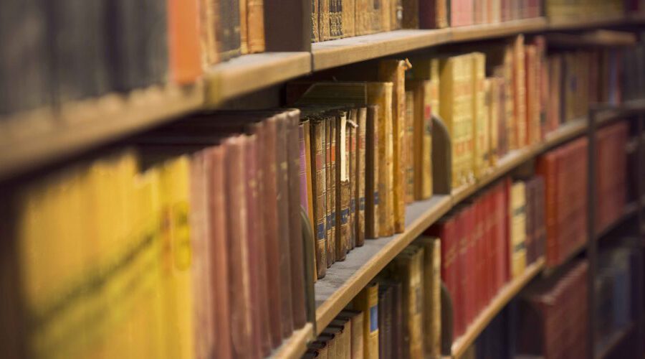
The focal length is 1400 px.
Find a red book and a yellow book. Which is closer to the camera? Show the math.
Red book: pixel (449, 263), depth ≈ 248.9 cm
Yellow book: pixel (397, 133), depth ≈ 214.2 cm
Depths: 214.2 < 248.9
Answer: yellow book
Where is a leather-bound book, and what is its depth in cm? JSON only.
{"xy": [283, 223], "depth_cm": 165.9}
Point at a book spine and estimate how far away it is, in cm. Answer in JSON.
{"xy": [273, 231], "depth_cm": 162.9}
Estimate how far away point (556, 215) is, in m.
3.198
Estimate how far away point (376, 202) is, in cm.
209.2
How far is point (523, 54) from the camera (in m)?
2.855
